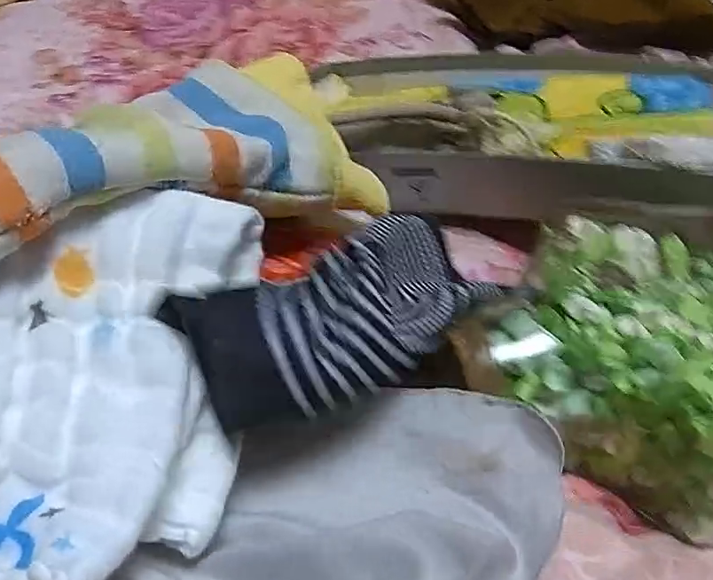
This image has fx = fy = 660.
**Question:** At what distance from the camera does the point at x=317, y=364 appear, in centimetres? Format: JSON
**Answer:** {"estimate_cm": 15.4}

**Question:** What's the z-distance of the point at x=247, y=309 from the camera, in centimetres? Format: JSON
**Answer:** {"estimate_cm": 15.6}

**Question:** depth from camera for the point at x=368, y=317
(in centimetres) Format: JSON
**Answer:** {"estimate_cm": 16.3}

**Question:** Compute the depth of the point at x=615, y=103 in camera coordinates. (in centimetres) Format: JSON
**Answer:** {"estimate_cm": 47.0}

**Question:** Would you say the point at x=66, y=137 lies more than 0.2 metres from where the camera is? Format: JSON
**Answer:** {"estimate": false}

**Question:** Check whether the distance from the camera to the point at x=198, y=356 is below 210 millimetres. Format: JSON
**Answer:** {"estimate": true}

